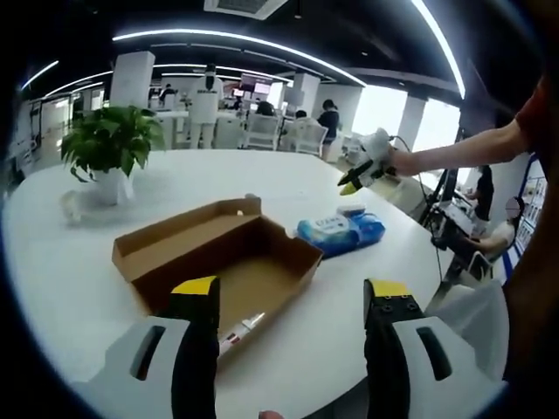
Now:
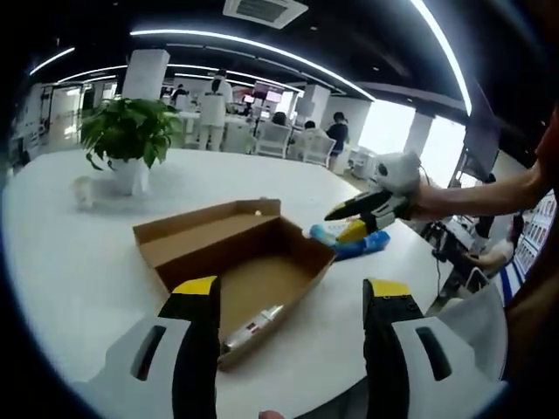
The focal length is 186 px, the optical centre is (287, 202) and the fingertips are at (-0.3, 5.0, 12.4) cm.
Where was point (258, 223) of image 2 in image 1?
[239, 225]
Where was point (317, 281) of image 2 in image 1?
[303, 283]
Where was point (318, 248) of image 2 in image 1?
[302, 248]
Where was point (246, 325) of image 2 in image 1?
[227, 335]
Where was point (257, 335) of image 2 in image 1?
[238, 344]
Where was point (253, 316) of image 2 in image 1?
[233, 326]
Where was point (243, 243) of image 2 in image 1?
[224, 246]
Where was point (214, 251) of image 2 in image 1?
[194, 258]
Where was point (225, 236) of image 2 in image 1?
[205, 241]
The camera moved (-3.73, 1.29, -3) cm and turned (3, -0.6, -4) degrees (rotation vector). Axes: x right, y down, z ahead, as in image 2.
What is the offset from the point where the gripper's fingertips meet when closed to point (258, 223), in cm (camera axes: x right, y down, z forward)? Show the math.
Match in image 1: (239, 225)
Lens distortion: too large to triangulate
Depth ≈ 36.8 cm
Right of the camera = (x - centre x) * depth / focal length = (258 - 287) * 36.8 / 186 = -5.7 cm
Down from the camera = (y - centre y) * depth / focal length = (223 - 202) * 36.8 / 186 = 4.2 cm
From the fingertips = (right, down, depth) - fingertips = (-5.7, 4.2, 36.8) - (-0.3, 5.0, 12.4) = (-5.4, -0.8, 24.4) cm
Between the fingers? no
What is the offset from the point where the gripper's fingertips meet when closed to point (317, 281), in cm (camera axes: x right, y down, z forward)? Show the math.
Match in image 1: (303, 283)
Lens distortion: too large to triangulate
Depth ≈ 34.7 cm
Right of the camera ≈ 6.1 cm
Down from the camera ≈ 16.0 cm
From the fingertips = (right, down, depth) - fingertips = (6.1, 16.0, 34.7) - (-0.3, 5.0, 12.4) = (6.4, 11.0, 22.3) cm
Between the fingers? no
